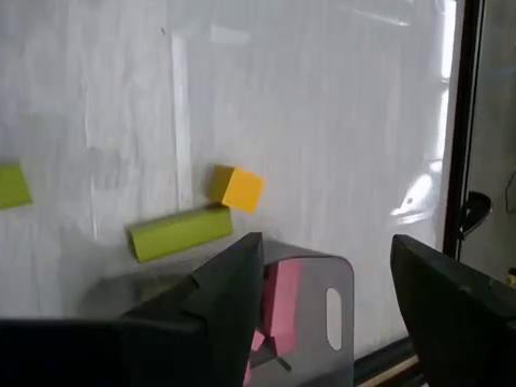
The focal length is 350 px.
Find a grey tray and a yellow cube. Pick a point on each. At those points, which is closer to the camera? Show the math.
Grey tray: at (316, 282), depth ≈ 36.8 cm
Yellow cube: at (238, 186), depth ≈ 27.3 cm
Comparison: 27.3 < 36.8
Answer: yellow cube
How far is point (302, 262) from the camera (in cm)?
34.1
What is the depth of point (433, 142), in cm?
46.7
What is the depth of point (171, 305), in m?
0.064
